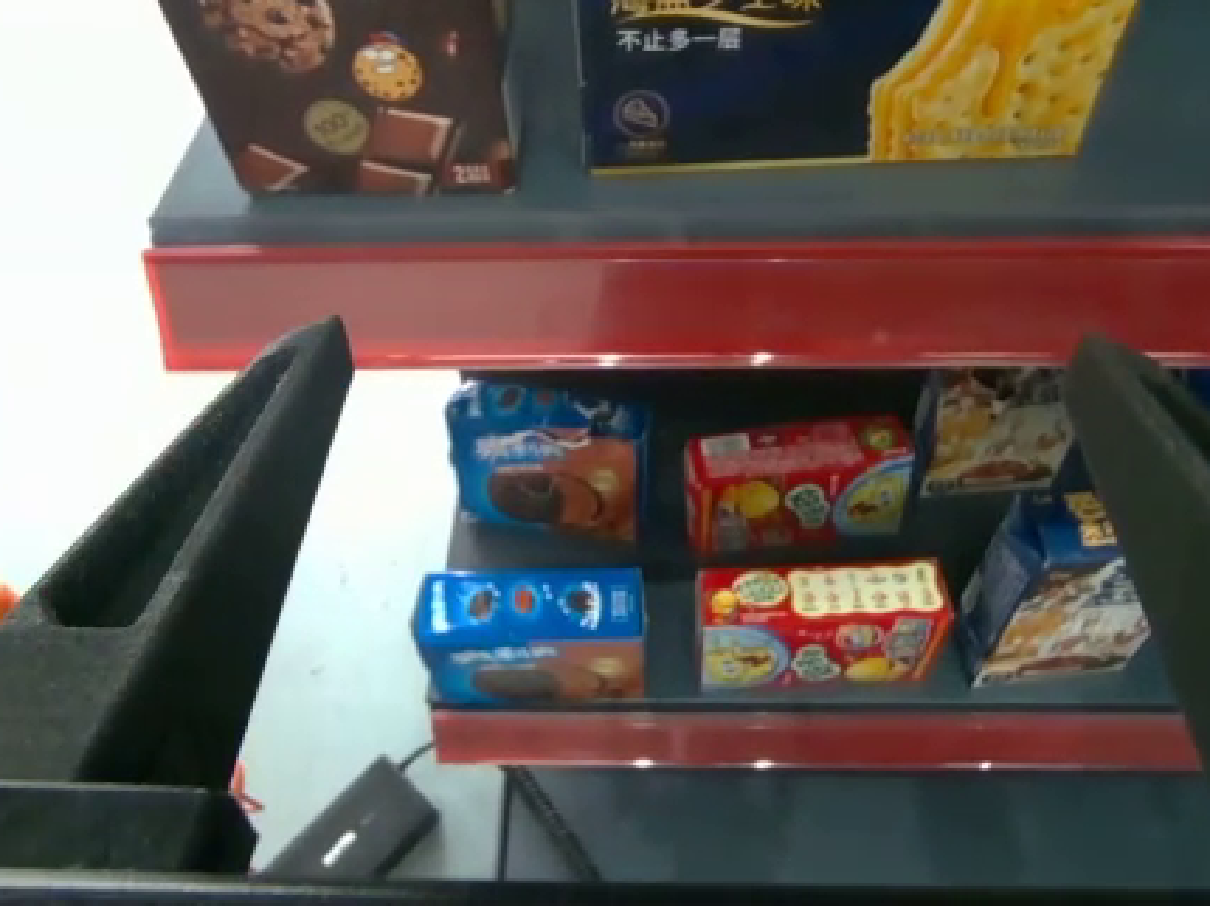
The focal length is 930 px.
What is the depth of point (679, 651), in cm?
59.2
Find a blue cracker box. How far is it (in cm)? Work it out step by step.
Location: (530, 637)
Opposite edges: (415, 639), (643, 635)
Size in pixels = sqrt((643 - 415)^2 + (639 - 635)^2) = 228 px
True size: about 13.1 cm
Depth = focal length * true size / size in pixels = 930 * 13.1 / 228 = 53.4 cm
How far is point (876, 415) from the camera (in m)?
0.617
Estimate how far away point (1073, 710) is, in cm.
57.0
